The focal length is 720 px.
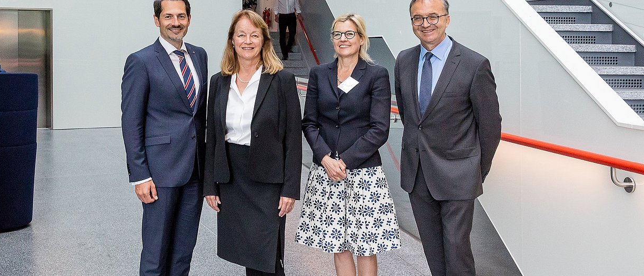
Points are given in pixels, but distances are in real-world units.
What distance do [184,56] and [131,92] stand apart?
12.4 inches

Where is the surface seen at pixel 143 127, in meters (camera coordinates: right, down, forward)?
(-0.84, -0.05, 3.34)

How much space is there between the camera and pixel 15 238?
18.6ft

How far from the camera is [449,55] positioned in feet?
10.6

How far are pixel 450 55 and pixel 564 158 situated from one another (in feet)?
2.72

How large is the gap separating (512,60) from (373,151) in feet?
3.77

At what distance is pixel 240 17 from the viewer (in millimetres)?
3223

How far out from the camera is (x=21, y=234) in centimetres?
582

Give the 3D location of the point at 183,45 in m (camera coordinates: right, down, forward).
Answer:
(-0.66, -0.44, 3.43)

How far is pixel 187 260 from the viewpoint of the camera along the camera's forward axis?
3569 millimetres

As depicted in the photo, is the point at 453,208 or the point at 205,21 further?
the point at 205,21

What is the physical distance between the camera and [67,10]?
46.2 ft

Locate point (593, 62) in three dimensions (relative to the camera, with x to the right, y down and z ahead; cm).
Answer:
(224, -62, 594)

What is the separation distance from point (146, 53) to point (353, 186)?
3.76 ft

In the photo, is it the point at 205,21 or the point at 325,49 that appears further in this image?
the point at 205,21

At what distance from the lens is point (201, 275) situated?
15.5 feet

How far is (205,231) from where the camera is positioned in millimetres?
6090

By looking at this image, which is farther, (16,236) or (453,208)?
(16,236)

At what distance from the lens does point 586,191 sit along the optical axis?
11.0 ft

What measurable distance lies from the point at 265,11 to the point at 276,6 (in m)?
1.78

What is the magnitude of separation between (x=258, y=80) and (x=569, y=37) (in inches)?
152

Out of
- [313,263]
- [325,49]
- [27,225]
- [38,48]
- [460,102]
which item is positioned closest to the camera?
[460,102]

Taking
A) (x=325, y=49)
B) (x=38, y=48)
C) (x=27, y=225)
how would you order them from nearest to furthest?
(x=27, y=225), (x=325, y=49), (x=38, y=48)
